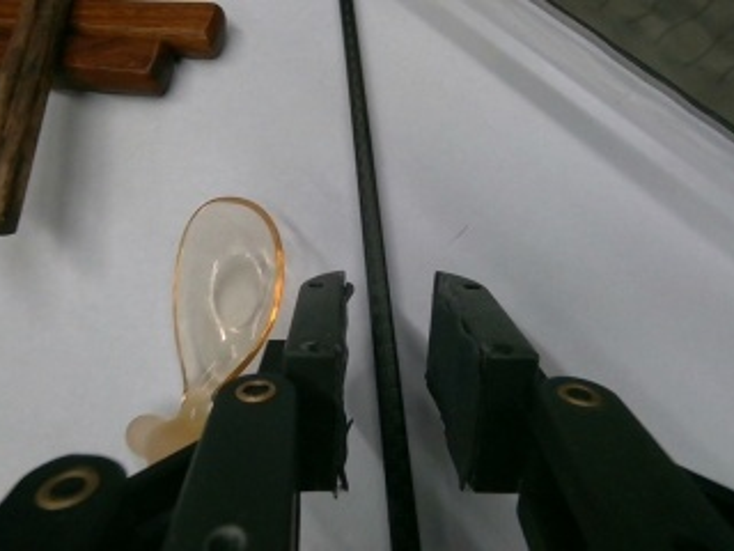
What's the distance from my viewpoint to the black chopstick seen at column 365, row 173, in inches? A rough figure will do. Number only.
5
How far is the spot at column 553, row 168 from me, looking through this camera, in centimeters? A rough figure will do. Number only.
14
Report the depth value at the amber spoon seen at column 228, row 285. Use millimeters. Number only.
121
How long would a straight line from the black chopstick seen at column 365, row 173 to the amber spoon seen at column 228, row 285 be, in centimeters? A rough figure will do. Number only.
5
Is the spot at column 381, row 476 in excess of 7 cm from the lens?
Yes
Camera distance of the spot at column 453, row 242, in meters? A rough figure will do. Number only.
0.13
